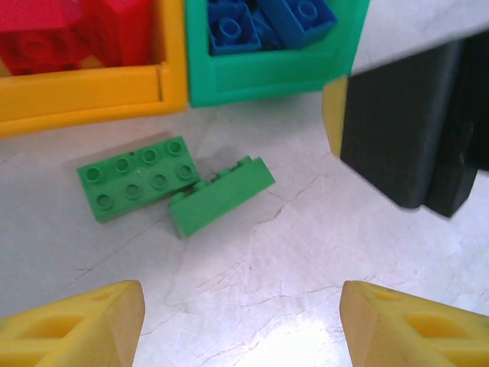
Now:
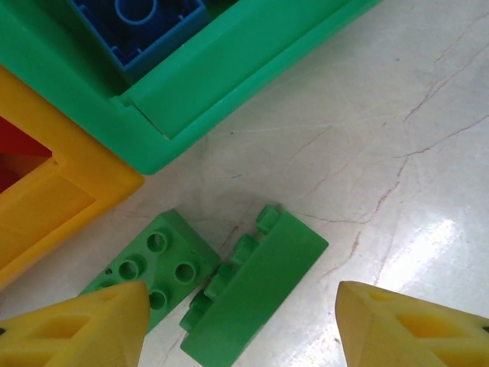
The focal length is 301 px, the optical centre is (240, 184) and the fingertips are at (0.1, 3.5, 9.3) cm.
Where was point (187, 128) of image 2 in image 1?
[227, 92]
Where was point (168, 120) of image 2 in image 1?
[222, 82]
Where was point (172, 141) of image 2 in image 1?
[217, 94]
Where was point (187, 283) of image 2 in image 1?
[185, 177]
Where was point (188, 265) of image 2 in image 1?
[189, 167]
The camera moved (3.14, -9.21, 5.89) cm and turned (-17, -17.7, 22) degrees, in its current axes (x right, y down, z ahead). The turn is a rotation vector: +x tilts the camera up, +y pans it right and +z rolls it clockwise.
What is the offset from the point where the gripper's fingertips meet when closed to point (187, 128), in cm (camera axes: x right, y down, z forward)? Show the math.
Same point in image 1: (227, 92)
Lens distortion: small
Corrected for the turn = (227, 92) rotated by (17, 17.7, -22) degrees = (266, -25)
Disparity in y = -25 - 128 = -153 px
Pixels from centre = -25 - 184 = -209 px
Depth = (focal length * move down - pixels from centre * move ahead) / disparity = (301 * (-9.21) - (-209) * 5.89) / (-153) = (-2772.21 - (-1231.01)) / (-153) = -1541.2 / (-153) = 10.1 cm
Right of the camera = (x - centre x) * depth / focal length = (187 - 240) * 10.1 / 301 = -1.8 cm
Down from the camera = (y - centre y) * depth / focal length = (128 - 184) * 10.1 / 301 = -1.9 cm
Offset = (right, down, depth) - fingertips = (-1.8, -1.9, 10.1) - (0.1, 3.5, 9.3) = (-1.9, -5.4, 0.8) cm
If I closed now, would that point be between the fingertips? no
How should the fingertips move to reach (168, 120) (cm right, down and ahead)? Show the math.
Same point in image 1: (222, 82)
Lens distortion: small
Corrected for the turn = (222, 82) rotated by (17, 17.7, -22) degrees = (256, -34)
Disparity in y = -34 - 120 = -154 px
Pixels from centre = -34 - 184 = -218 px
Depth = (focal length * move down - pixels from centre * move ahead) / disparity = (301 * (-9.21) - (-218) * 5.89) / (-154) = (-2772.21 - (-1284.02)) / (-154) = -1488.19 / (-154) = 9.7 cm
Right of the camera = (x - centre x) * depth / focal length = (168 - 240) * 9.7 / 301 = -2.3 cm
Down from the camera = (y - centre y) * depth / focal length = (120 - 184) * 9.7 / 301 = -2.1 cm
Offset = (right, down, depth) - fingertips = (-2.3, -2.1, 9.7) - (0.1, 3.5, 9.3) = (-2.4, -5.6, 0.4) cm
If I closed now, would that point be between the fingertips? no
